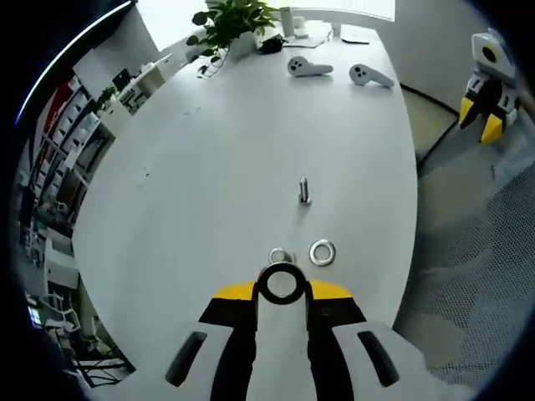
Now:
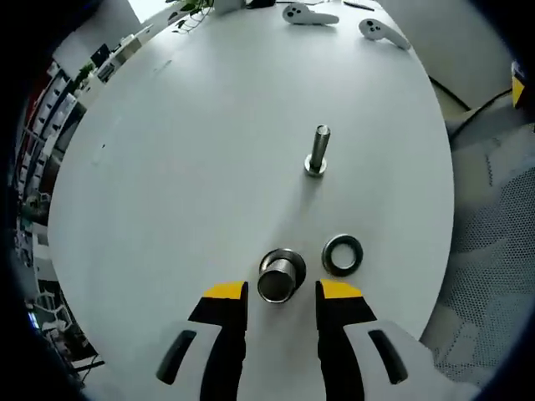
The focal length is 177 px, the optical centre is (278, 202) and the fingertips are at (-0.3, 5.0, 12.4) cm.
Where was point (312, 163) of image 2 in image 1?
[301, 196]
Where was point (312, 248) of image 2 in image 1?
[301, 253]
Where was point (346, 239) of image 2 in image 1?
[325, 244]
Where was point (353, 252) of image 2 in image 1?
[329, 251]
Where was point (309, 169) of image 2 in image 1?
[301, 200]
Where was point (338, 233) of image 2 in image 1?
[320, 240]
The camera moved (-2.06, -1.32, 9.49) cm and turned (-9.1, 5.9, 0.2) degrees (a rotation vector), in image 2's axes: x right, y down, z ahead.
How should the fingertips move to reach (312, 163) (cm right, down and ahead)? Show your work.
In image 1: (301, 196)
Lens distortion: small
Without the rotation = (301, 196) rotated by (9.1, -5.9, -0.2) degrees = (283, 168)
Disparity in x = 283 − 312 = -29 px
Pixels from centre = 283 − 278 = 5 px
Depth = (focal length × move right − pixels from centre × move ahead) / disparity = (177 × (-2.06) − 5 × 9.49) / (-29) = (-364.62 − 47.45) / (-29) = -412.07 / (-29) = 14.2 cm
Right of the camera ≈ 2.8 cm
Down from the camera ≈ -3.3 cm
From the fingertips = (right, down, depth) − fingertips = (2.8, -3.3, 14.2) − (-0.3, 5.0, 12.4) = (3.1, -8.3, 1.8) cm
Between the fingers? no
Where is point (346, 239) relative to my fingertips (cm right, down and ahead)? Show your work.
In image 1: (325, 244)
Lens distortion: small
Without the rotation = (325, 244) rotated by (9.1, -5.9, -0.2) degrees = (305, 214)
Disparity in x = 305 − 346 = -41 px
Pixels from centre = 305 − 278 = 27 px
Depth = (focal length × move right − pixels from centre × move ahead) / disparity = (177 × (-2.06) − 27 × 9.49) / (-41) = (-364.62 − 256.23) / (-41) = -620.85 / (-41) = 15.1 cm
Right of the camera ≈ 6.2 cm
Down from the camera ≈ 3.4 cm
From the fingertips = (right, down, depth) − fingertips = (6.2, 3.4, 15.1) − (-0.3, 5.0, 12.4) = (6.5, -1.6, 2.7) cm
Between the fingers? no
